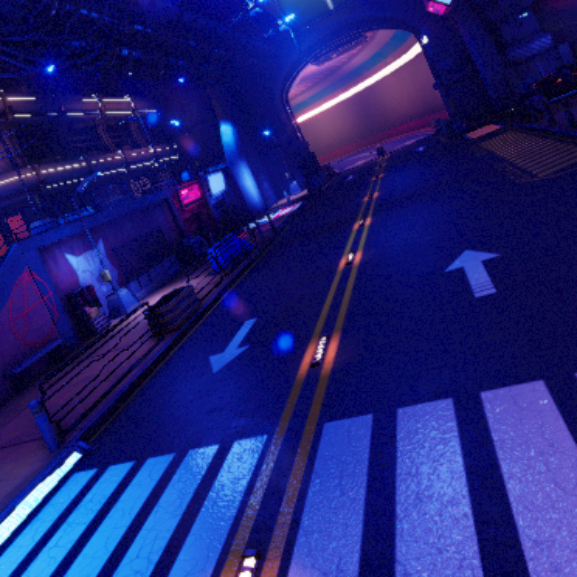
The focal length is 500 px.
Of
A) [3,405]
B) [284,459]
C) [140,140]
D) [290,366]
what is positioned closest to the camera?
[284,459]

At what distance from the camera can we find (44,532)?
7596mm

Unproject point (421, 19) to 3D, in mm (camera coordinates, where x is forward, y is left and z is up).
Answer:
(38841, -10369, 21480)

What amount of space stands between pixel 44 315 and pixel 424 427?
1555 centimetres

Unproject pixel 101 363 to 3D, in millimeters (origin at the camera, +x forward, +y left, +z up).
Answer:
(14910, 5764, -2255)

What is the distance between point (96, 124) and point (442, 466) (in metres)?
35.8

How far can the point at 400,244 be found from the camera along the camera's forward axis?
1503 centimetres

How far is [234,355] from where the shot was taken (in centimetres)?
1161

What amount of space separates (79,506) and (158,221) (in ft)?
71.7

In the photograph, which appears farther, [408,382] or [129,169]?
[129,169]

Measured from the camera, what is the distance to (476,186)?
18188mm

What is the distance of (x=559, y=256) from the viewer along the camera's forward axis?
9.93 meters

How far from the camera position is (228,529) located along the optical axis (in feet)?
20.4

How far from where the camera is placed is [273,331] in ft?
40.0

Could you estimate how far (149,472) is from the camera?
8.12 meters

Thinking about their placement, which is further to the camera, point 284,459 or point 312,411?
point 312,411

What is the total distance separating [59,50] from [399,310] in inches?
570

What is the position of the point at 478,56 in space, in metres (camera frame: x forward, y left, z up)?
(36.76, -13.62, 17.09)

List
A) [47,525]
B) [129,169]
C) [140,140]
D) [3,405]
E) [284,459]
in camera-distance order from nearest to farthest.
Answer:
[284,459], [47,525], [3,405], [129,169], [140,140]

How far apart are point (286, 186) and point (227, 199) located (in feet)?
26.1

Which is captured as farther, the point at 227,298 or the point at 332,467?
the point at 227,298

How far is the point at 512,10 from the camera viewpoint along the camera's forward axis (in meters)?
35.9

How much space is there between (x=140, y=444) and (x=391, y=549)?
541 centimetres
